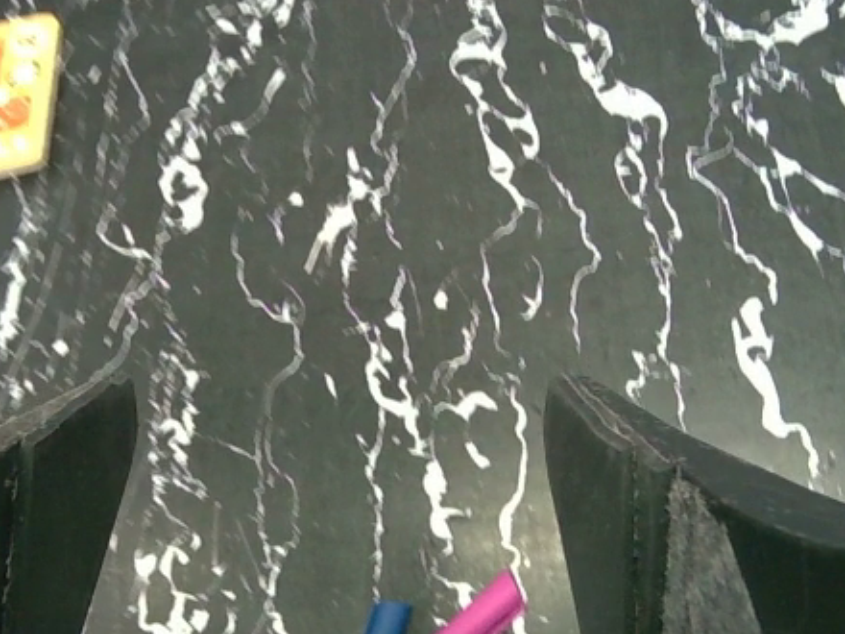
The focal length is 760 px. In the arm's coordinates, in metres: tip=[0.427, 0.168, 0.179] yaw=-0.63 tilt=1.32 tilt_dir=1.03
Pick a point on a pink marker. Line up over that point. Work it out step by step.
Pink marker: at (496, 608)
Where the gripper would land: (478, 509)
Error right in the image ≈ 0.006 m
Error up in the image ≈ -0.035 m
Image right, in the arm's axes = (cos(yaw), sin(yaw)) = (cos(-0.63), sin(-0.63)) = (0.808, -0.589)
Image up, in the arm's axes = (-sin(yaw), cos(yaw)) = (0.589, 0.808)
Move = error right × image right + error up × image up = 0.006 × (0.808, -0.589) + (-0.035) × (0.589, 0.808) = (-0.016, -0.032) m
Goal = tip + move = (0.427, 0.168) + (-0.016, -0.032) = (0.411, 0.136) m
Distance to move = √((-0.016)² + (-0.032)²) = 0.036 m
Lined up before the move (within 0.02 m)? 0.036 ≥ 0.02, so no
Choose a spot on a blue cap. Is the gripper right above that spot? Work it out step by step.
Blue cap: at (388, 617)
Where the gripper would land: (478, 509)
Error right in the image ≈ -0.033 m
Error up in the image ≈ -0.038 m
Image right, in the arm's axes = (cos(yaw), sin(yaw)) = (cos(-0.63), sin(-0.63)) = (0.808, -0.589)
Image up, in the arm's axes = (-sin(yaw), cos(yaw)) = (0.589, 0.808)
Move = error right × image right + error up × image up = -0.033 × (0.808, -0.589) + (-0.038) × (0.589, 0.808) = (-0.049, -0.011) m
Goal = tip + move = (0.427, 0.168) + (-0.049, -0.011) = (0.378, 0.157) m
Distance to move = √((-0.049)² + (-0.011)²) = 0.050 m
Lined up (within 0.02 m)? 0.050 ≥ 0.02, so no
